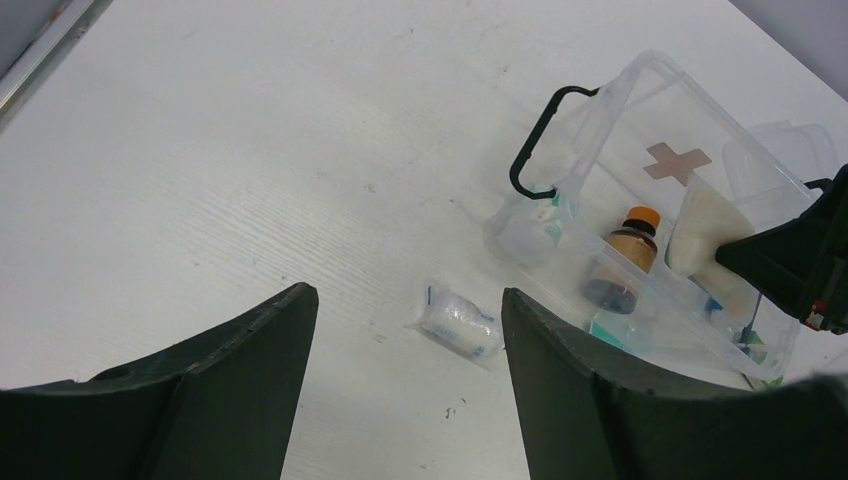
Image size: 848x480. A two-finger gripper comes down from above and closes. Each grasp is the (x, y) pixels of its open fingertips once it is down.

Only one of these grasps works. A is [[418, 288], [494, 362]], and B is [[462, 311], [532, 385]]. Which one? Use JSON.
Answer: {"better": "A", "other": "finger_hits_object"}

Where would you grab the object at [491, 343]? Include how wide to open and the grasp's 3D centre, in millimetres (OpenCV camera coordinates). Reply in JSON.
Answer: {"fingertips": [[443, 355], [472, 292]], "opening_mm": 57, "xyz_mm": [30, 64, 353]}

